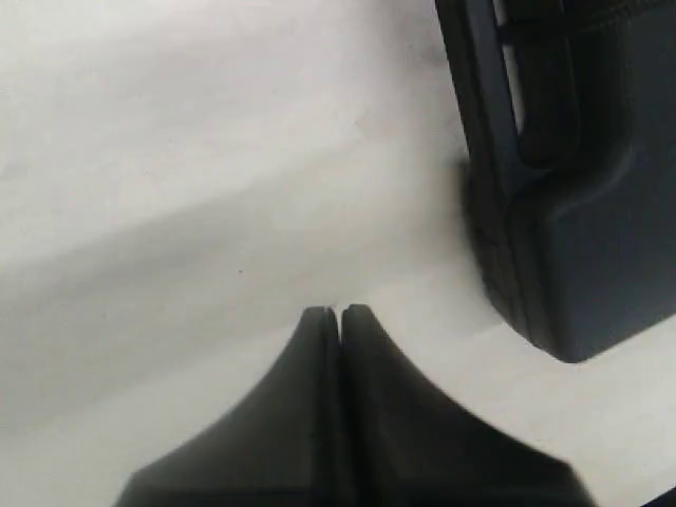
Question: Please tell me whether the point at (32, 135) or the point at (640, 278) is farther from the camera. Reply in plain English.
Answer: Between the point at (32, 135) and the point at (640, 278), the more distant from the lens is the point at (640, 278).

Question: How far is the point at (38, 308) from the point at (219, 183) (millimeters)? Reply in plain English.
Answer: The 3D distance between the point at (38, 308) and the point at (219, 183) comes to 85 millimetres.

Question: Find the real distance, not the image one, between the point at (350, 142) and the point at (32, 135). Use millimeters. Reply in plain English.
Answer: Between the point at (350, 142) and the point at (32, 135), the distance is 120 millimetres.

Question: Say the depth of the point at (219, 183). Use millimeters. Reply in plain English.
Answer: The distance from the camera to the point at (219, 183) is 211 millimetres.

